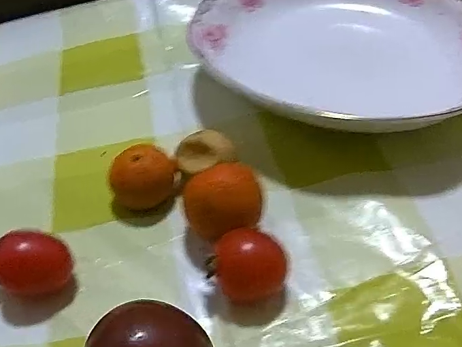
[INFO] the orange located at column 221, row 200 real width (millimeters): 32
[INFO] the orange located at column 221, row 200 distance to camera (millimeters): 194
